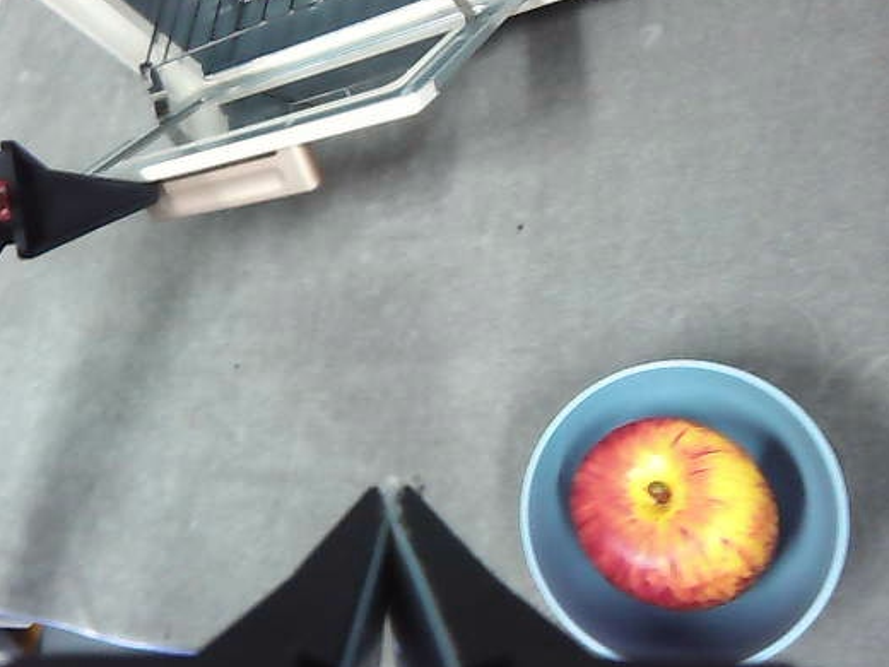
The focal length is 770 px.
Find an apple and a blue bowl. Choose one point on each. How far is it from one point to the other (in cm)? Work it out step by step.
Apple: at (672, 515), depth ≈ 28.6 cm
Blue bowl: at (551, 464), depth ≈ 34.1 cm
Offset in the image plane ≈ 3.5 cm
Depth offset = 34.1 - 28.6 = 5.5 cm
Straight-line distance = √(offset in the image plane² + depth offset²) = √(3.5² + 5.5²) = 6.5 cm
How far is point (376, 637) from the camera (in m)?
0.109
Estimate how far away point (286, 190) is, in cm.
44.9
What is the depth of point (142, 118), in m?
0.710
